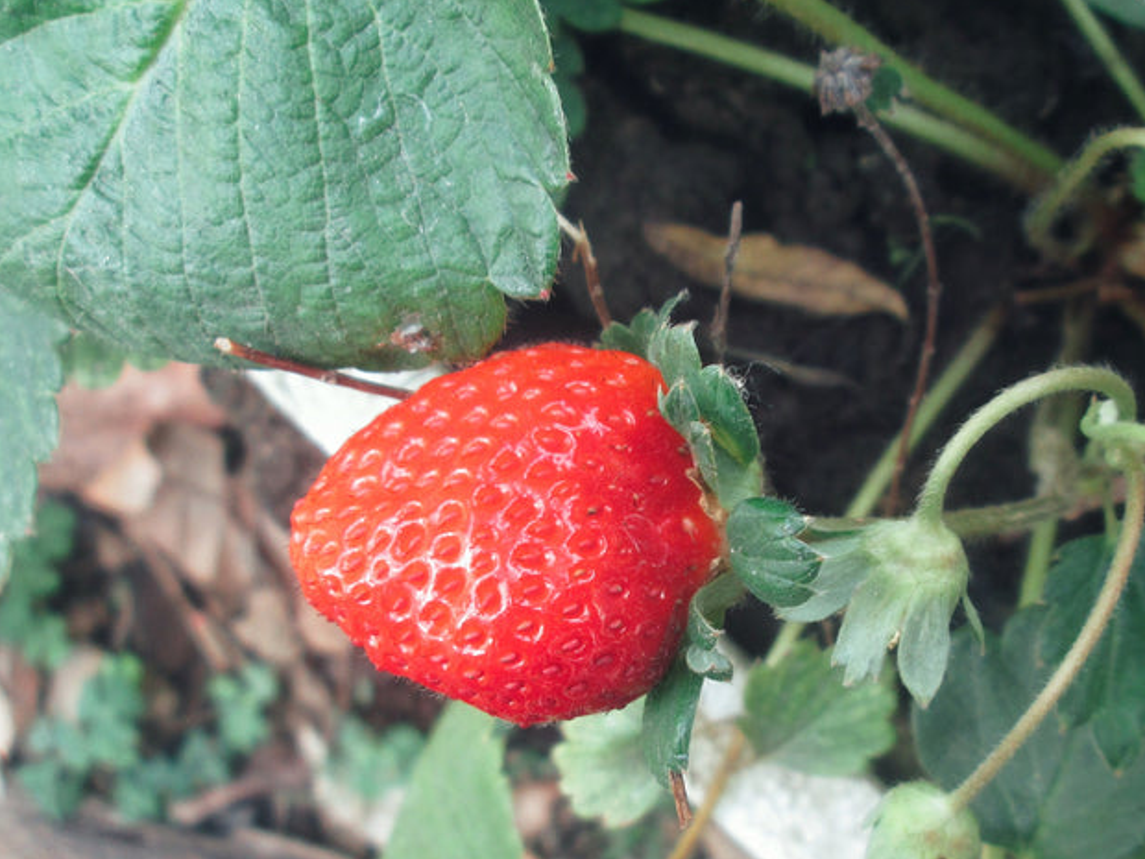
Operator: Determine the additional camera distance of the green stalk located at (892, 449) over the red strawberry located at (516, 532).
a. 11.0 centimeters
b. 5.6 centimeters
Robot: b. 5.6 centimeters
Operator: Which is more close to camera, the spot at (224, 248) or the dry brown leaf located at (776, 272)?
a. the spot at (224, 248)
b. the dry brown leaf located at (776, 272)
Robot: a. the spot at (224, 248)
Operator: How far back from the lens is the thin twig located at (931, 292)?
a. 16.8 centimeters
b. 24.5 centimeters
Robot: a. 16.8 centimeters
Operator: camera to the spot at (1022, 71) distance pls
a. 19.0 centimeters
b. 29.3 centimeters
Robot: a. 19.0 centimeters
